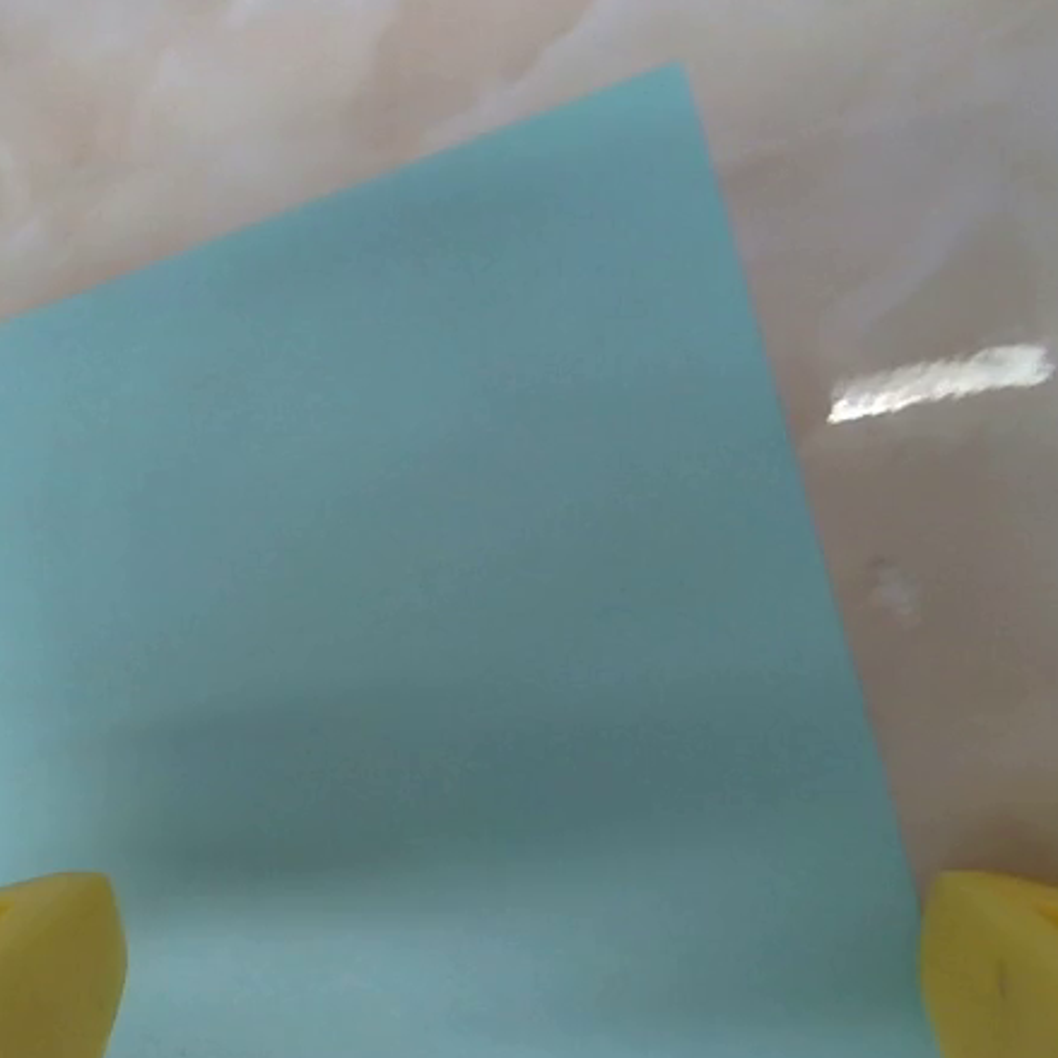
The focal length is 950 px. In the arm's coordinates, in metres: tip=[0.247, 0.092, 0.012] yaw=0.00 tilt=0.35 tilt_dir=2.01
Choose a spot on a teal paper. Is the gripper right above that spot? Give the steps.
Teal paper: pixel (341, 579)
Where the gripper would land: (529, 893)
Offset right in the image: about -0.018 m
Offset up in the image: about 0.033 m
Image right, in the arm's axes = (cos(yaw), sin(yaw)) = (cos(0.00), sin(0.00)) = (1.000, 0.000)
Image up, in the arm's axes = (-sin(yaw), cos(yaw)) = (0.000, 1.000)
Move = offset right * image right + offset up * image up = -0.018 * (1.000, 0.000) + 0.033 * (0.000, 1.000) = (-0.018, 0.033) m
New position = tip + move = (0.247, 0.092) + (-0.018, 0.033) = (0.229, 0.125) m
Length of the move = sqrt((-0.018)^2 + 0.033^2) = 0.038 m
Lined up (within 0.02 m)? 0.038 >= 0.02, so no
